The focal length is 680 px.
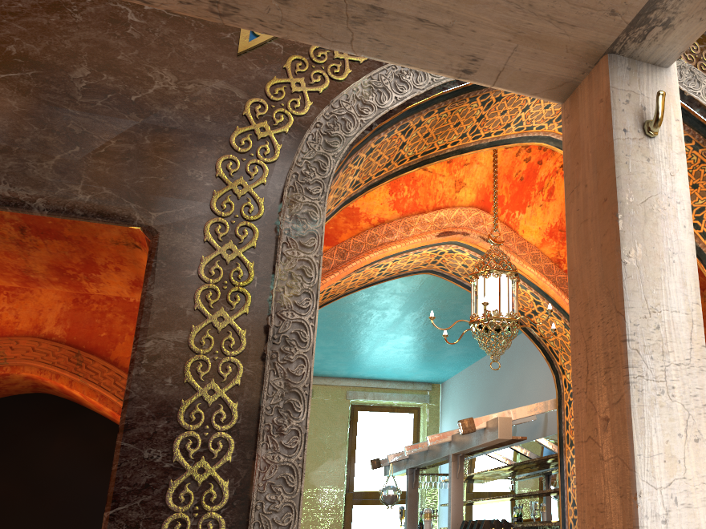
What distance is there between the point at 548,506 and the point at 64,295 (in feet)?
21.5

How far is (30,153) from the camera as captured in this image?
3530 millimetres

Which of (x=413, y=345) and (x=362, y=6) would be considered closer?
(x=362, y=6)

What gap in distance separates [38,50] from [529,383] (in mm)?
8463

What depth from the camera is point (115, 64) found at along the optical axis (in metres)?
3.77

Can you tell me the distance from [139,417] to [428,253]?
16.2ft

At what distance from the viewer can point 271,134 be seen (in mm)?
3791

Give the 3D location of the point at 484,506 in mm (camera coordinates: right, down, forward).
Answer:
(2292, 4187, 11400)

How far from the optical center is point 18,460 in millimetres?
6744

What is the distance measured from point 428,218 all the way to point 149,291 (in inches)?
169

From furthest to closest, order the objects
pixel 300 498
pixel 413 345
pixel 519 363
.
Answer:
pixel 413 345 → pixel 519 363 → pixel 300 498

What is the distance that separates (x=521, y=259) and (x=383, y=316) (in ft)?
11.3

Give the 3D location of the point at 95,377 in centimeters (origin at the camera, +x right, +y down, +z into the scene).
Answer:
(-208, 96, 629)

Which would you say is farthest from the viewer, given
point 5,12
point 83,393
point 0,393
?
point 0,393

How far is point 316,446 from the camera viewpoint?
14.1 meters

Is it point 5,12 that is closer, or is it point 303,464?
point 303,464

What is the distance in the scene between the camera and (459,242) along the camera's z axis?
24.7 feet

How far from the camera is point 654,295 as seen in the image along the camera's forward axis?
1427 millimetres

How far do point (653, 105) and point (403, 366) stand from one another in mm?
12127

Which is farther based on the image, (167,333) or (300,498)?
(167,333)

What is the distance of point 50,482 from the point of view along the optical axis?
6.72m

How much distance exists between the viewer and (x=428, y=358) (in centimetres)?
1283

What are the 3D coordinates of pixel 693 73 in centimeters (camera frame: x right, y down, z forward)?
(235, -137, 453)
